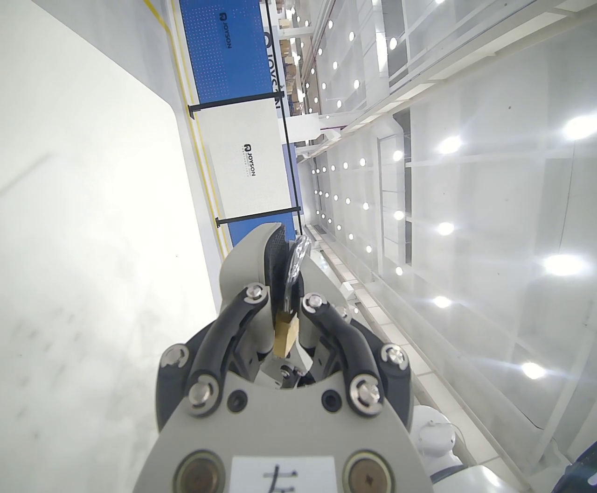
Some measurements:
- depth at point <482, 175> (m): 3.45
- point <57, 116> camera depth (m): 0.20
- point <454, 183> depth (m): 3.92
